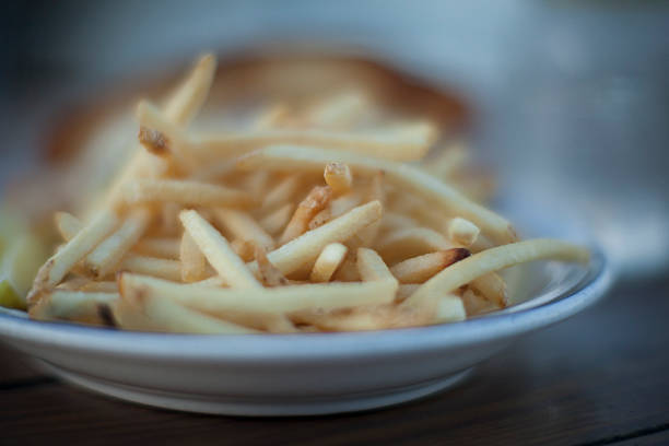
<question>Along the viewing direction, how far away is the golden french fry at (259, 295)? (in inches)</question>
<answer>approx. 10 inches</answer>
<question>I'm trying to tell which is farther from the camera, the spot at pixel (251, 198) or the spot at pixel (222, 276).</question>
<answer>the spot at pixel (251, 198)</answer>
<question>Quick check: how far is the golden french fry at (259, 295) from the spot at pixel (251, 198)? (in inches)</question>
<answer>approx. 3 inches</answer>
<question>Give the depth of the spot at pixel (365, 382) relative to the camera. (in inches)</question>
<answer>approx. 11 inches</answer>
